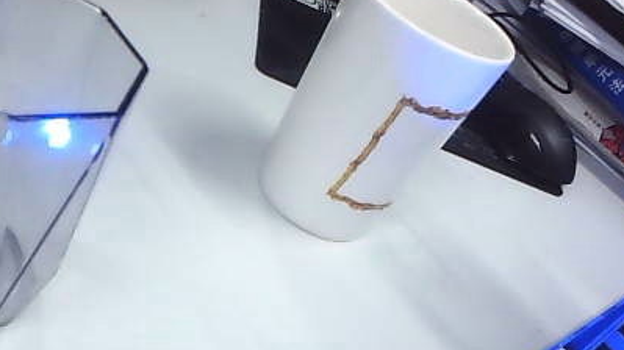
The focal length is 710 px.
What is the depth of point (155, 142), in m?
0.369
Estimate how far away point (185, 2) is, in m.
0.513
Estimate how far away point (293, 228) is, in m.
0.364
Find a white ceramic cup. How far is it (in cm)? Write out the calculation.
Pixel: (383, 100)
Edge pixels: (313, 53), (430, 152)
Span in pixels = √((430 − 313)² + (152 − 53)²) = 153 px
Real span ≈ 7.2 cm
Depth = focal length × real span ÷ span in pixels = 710 × 7.2 ÷ 153 = 33.4 cm
